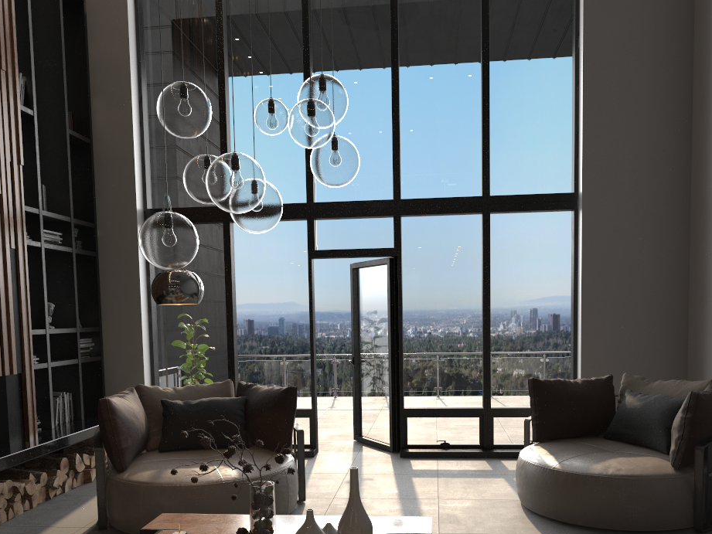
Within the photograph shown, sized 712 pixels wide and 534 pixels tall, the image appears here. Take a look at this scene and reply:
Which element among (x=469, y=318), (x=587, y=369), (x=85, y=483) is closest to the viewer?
(x=85, y=483)

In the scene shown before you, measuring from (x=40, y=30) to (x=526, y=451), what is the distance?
5.67 metres

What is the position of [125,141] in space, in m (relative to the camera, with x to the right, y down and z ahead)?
(-2.27, -1.22, 6.93)

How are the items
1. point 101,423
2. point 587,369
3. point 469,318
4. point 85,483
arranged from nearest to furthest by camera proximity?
point 101,423
point 85,483
point 587,369
point 469,318

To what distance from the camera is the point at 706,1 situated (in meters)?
6.11

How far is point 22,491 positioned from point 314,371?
2.87 m

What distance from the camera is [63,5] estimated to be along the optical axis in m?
7.04

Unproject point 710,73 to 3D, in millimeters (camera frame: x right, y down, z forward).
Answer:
(2970, -1602, 5954)

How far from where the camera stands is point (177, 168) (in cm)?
713

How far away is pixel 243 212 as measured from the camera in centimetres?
279

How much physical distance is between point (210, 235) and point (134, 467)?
3.10 meters

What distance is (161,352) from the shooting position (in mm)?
7029

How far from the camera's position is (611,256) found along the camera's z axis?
6318 millimetres

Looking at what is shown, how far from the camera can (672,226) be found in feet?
20.6

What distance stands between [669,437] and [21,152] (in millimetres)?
5238

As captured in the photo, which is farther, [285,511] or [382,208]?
[382,208]

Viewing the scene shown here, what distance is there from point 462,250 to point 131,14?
399 cm

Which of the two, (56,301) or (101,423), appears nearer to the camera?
(101,423)

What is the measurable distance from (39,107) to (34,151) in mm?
767

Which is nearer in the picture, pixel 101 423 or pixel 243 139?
pixel 101 423

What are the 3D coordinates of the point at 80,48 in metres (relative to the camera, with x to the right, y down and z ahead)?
(-2.68, -2.10, 6.99)

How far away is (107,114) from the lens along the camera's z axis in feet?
22.9

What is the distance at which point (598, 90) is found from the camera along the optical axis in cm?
644
